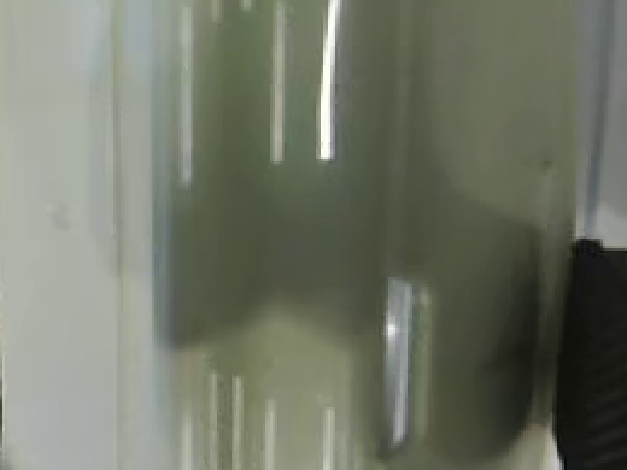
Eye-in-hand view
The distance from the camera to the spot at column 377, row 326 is 4.3 inches.
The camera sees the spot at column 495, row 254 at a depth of 4.4 inches.
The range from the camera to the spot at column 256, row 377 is 4.6 inches.
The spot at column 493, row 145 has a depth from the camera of 4.3 inches.
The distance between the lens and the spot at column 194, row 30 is 4.2 inches.
